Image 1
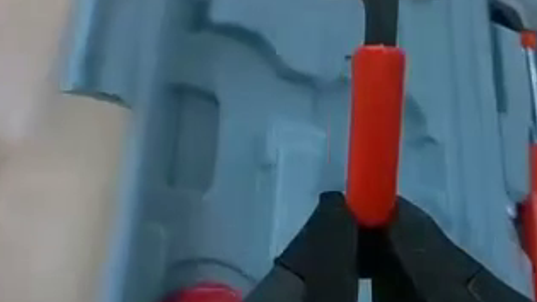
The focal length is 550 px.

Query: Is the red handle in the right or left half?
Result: right
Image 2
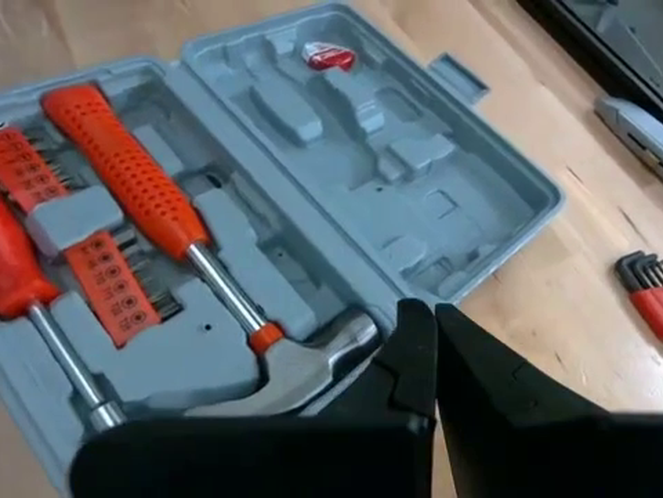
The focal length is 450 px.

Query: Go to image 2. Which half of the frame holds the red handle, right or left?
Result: left
